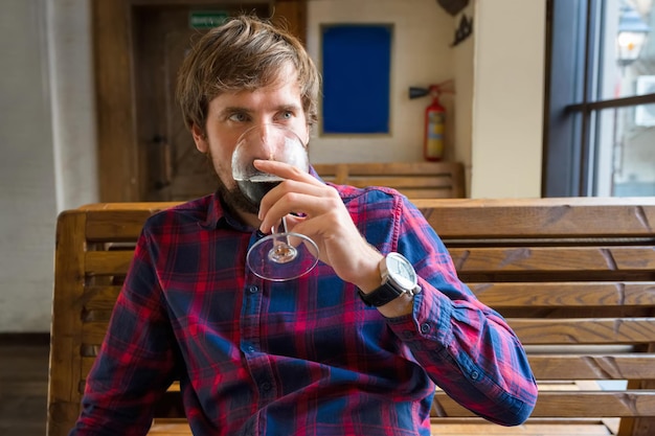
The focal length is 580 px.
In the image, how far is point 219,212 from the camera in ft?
3.47

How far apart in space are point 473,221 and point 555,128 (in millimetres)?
1517

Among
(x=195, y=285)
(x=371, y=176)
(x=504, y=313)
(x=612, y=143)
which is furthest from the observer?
(x=371, y=176)

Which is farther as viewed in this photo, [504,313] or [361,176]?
[361,176]

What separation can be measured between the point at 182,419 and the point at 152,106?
99.1 inches

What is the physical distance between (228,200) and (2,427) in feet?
6.06

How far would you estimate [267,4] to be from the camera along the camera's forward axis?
3281 mm

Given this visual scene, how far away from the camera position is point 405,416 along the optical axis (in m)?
0.95

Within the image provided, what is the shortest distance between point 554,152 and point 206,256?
1.92 m

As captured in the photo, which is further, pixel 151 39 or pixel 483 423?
pixel 151 39

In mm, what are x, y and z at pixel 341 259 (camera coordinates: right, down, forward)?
(19, 57, 796)

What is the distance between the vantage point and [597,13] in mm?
2316

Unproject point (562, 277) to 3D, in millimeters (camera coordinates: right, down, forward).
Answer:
(508, 129, 1254)

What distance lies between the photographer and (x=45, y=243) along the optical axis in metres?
3.29

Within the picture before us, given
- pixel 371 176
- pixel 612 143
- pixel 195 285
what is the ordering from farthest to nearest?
pixel 371 176 → pixel 612 143 → pixel 195 285

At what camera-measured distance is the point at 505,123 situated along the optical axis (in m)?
2.71

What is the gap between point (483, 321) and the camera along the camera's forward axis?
0.88m

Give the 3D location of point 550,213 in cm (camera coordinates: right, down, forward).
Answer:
(46, -1, 119)

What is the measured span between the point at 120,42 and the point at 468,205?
2698 millimetres

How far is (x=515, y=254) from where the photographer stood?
1225 millimetres

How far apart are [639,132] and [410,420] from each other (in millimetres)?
1537

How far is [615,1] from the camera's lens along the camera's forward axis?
7.23 feet

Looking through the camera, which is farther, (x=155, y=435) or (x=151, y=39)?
(x=151, y=39)
